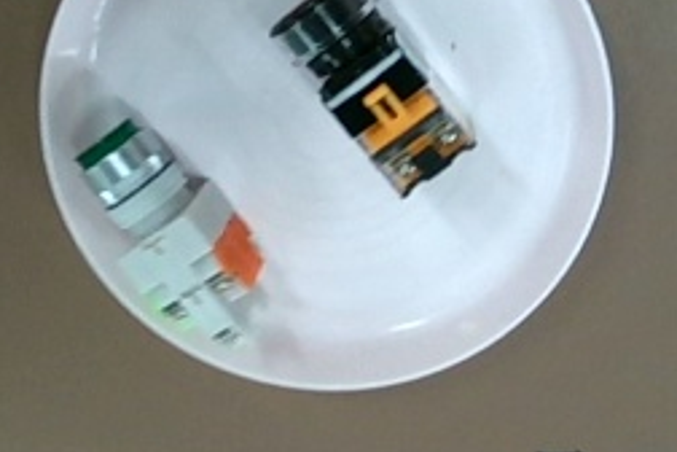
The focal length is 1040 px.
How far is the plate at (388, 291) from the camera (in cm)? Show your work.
Physical size ≈ 18.5 cm
Edge pixels: (41, 113), (611, 113)
Size in the image = 611 − 41 = 570 px
Distance from the camera = focal length × physical size / size in the image = 1040 × 18.5 / 570 = 33.8 cm
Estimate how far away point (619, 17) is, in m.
0.335
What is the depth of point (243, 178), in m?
0.358
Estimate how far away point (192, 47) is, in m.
0.348
